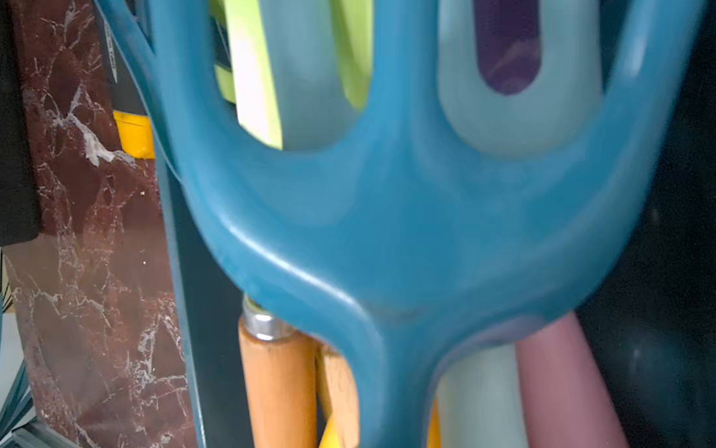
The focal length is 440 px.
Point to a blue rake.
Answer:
(400, 227)

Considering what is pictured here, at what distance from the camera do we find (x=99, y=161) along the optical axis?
0.321 m

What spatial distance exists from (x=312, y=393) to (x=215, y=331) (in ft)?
0.152

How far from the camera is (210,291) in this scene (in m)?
0.166

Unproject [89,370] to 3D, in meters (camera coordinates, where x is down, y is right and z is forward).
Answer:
(0.117, -0.228, 0.390)

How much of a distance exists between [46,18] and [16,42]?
2.32 inches

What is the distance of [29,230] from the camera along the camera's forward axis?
1.278 ft

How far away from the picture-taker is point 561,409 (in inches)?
3.85

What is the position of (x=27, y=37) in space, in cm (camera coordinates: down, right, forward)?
(-13.3, -25.2, 35.8)

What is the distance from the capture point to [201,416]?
0.167 m

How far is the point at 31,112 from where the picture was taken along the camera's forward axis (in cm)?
37.5

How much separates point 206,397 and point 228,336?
0.022 m

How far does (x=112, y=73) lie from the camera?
25.3 cm

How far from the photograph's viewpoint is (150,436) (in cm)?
34.2
